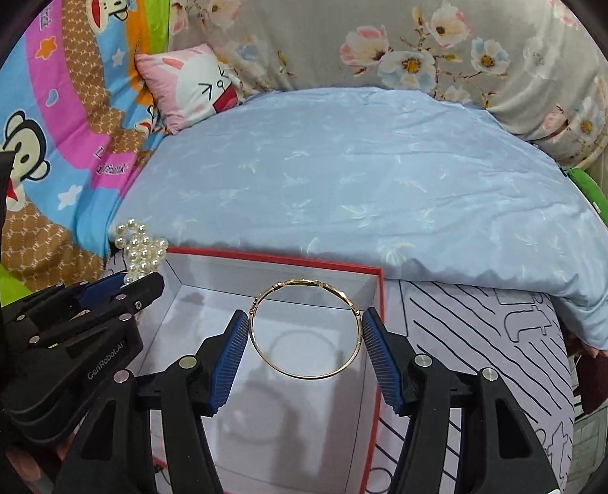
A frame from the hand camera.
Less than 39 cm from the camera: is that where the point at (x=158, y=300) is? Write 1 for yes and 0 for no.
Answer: 1
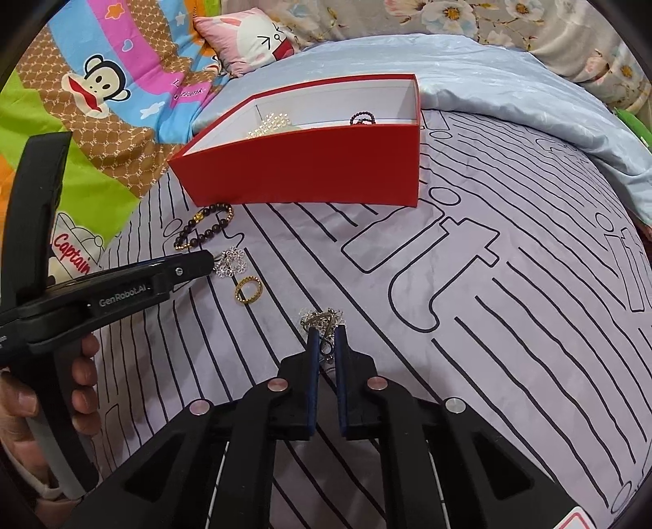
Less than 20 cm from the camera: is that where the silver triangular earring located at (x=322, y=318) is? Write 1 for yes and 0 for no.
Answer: 1
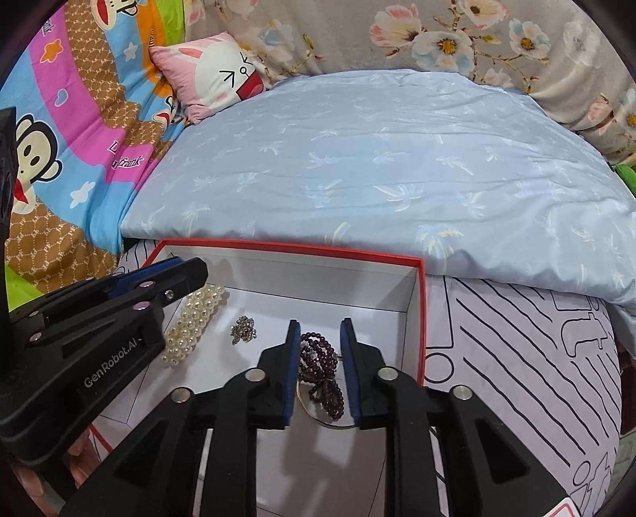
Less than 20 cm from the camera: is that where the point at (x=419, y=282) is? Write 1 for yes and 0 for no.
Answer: 1
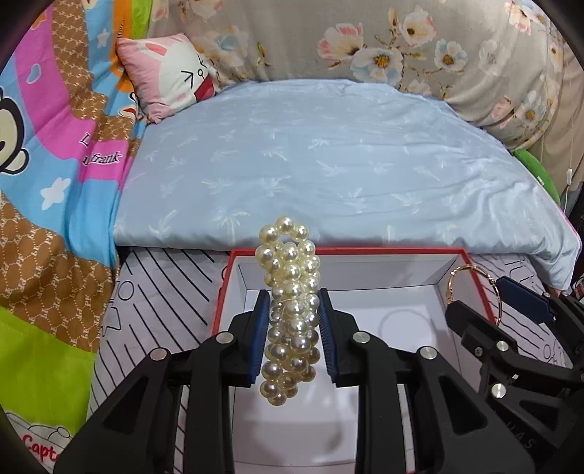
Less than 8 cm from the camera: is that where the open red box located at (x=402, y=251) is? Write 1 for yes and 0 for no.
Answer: 0
